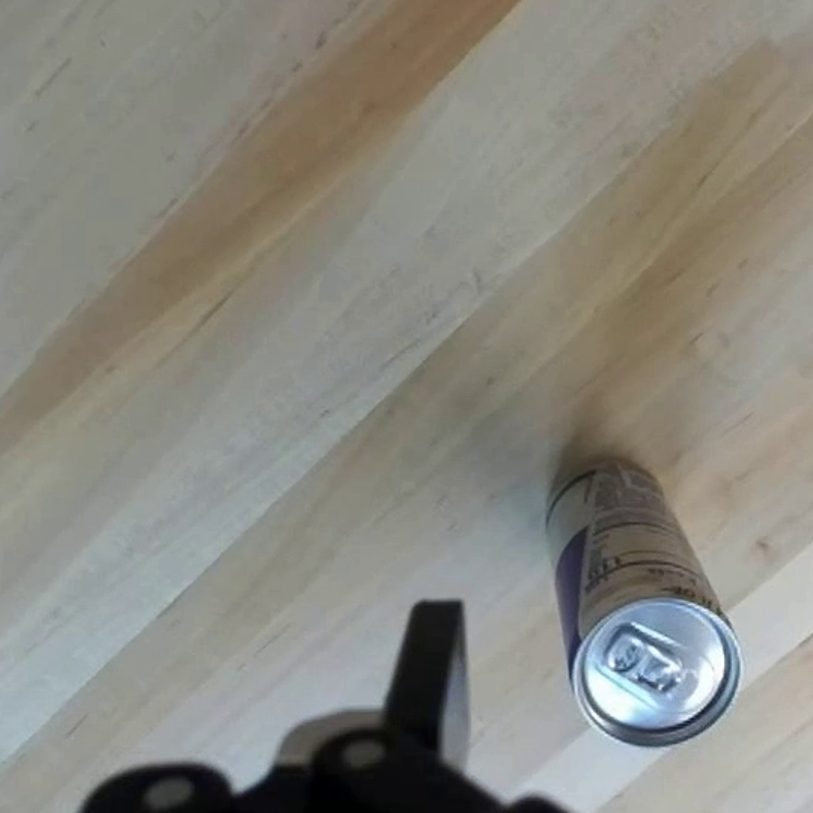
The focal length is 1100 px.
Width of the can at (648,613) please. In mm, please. 47 millimetres
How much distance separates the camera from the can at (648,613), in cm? 32.6 centimetres
